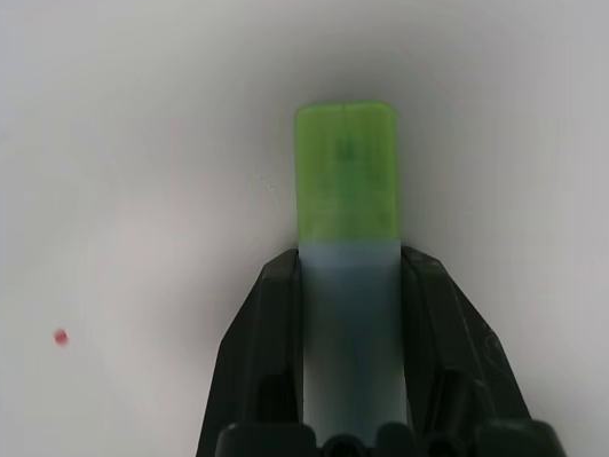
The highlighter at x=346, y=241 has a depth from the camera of 10.9 cm.
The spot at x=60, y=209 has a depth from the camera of 13.5 cm.
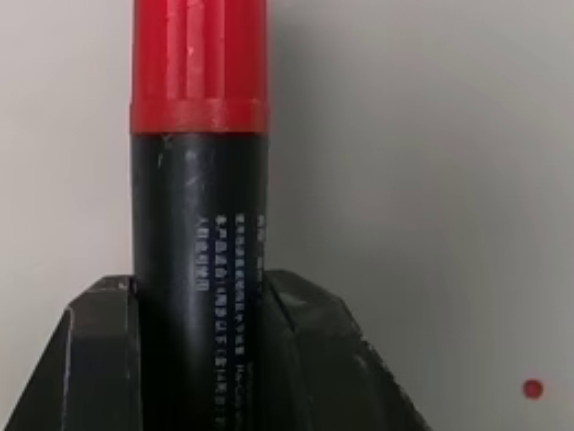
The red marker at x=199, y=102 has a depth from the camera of 10.9 cm.
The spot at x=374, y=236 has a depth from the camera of 16.8 cm.
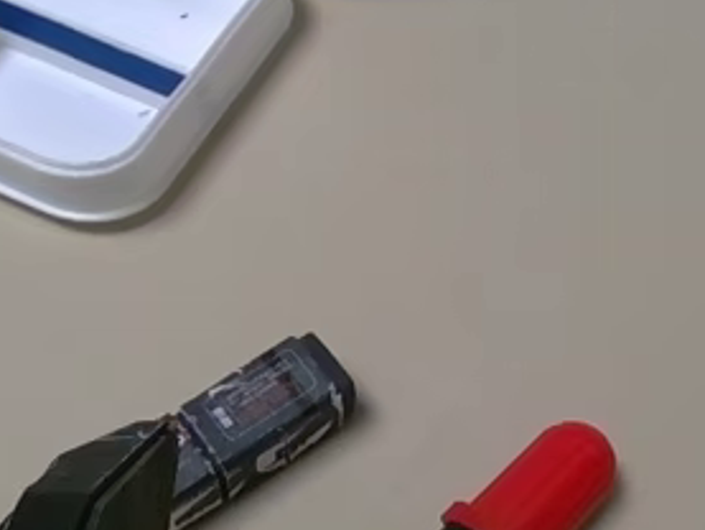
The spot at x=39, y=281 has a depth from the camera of 21.5 cm.
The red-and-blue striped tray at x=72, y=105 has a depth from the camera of 23.8 cm.
